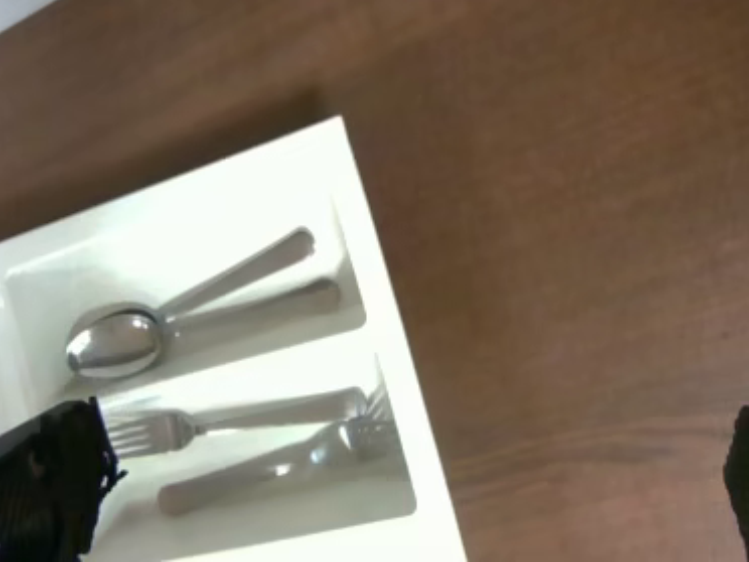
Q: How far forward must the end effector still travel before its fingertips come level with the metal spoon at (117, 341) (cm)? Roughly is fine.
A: 28 centimetres.
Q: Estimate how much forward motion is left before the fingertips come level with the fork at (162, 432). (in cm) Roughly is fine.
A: 26 centimetres.
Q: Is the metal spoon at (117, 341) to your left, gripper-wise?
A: Yes.
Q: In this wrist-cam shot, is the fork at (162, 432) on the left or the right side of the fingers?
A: Left.
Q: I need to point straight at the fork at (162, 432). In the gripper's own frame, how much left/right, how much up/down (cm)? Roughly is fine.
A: Left: 17 centimetres / down: 25 centimetres.
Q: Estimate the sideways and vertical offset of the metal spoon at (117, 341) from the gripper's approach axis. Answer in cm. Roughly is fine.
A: Left: 20 centimetres / down: 20 centimetres.
